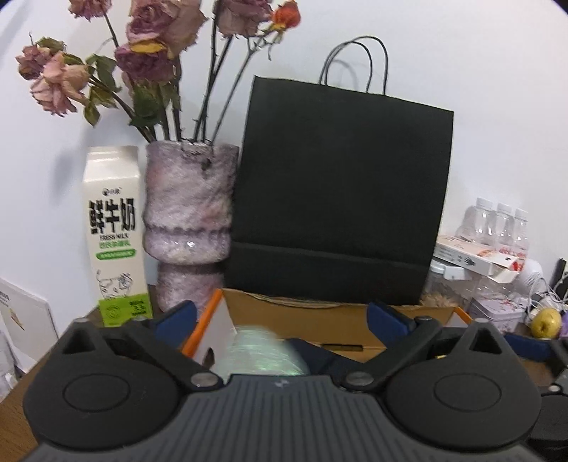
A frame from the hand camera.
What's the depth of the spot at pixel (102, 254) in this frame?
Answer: The depth is 26.3 centimeters.
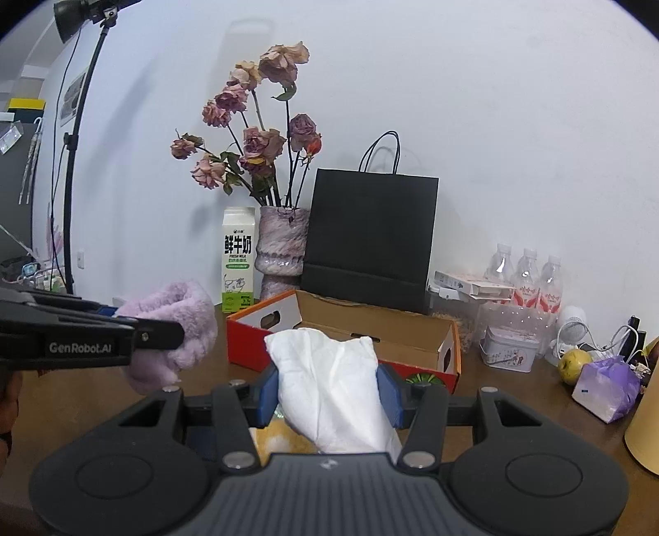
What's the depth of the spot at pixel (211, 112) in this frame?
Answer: The depth is 54.0 centimeters.
